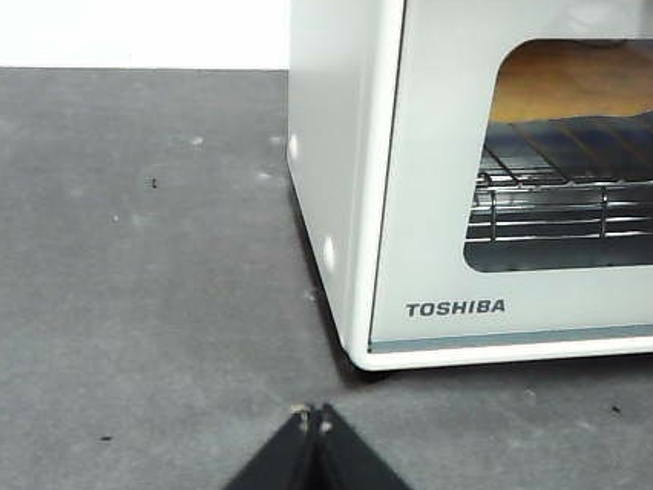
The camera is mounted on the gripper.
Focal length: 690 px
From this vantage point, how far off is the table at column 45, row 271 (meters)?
around 0.376 meters
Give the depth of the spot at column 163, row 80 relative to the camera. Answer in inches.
around 26.8 inches
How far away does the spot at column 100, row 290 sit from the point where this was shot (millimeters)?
around 364 millimeters
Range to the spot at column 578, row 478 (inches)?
around 10.6 inches
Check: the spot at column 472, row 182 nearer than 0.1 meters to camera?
no
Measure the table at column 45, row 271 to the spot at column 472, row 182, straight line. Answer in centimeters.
around 24.4 centimeters
